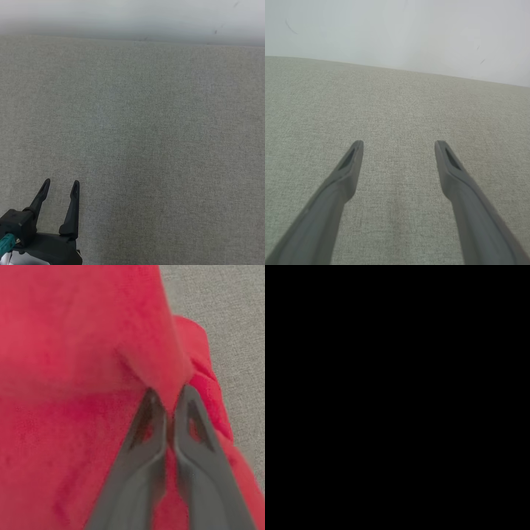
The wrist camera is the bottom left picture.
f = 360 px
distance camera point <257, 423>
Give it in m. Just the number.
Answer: 0.267
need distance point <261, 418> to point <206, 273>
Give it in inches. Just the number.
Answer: 5.5
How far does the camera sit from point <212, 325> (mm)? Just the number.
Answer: 292
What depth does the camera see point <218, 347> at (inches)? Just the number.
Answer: 11.3
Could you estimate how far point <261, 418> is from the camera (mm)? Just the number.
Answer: 268
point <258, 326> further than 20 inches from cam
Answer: No.
